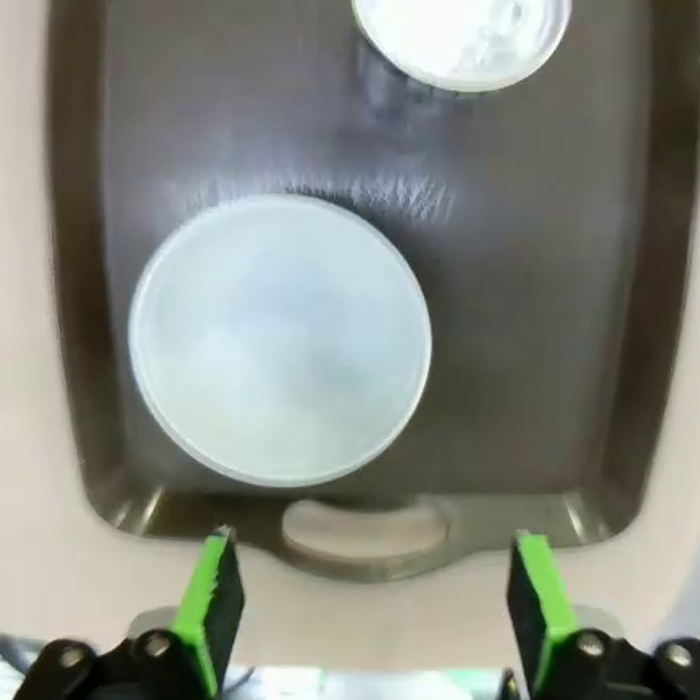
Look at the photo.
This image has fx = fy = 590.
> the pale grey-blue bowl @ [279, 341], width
115 mm.
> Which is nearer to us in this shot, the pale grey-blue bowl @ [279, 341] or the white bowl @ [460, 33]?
The white bowl.
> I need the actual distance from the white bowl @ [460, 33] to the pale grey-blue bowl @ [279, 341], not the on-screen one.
161 mm.
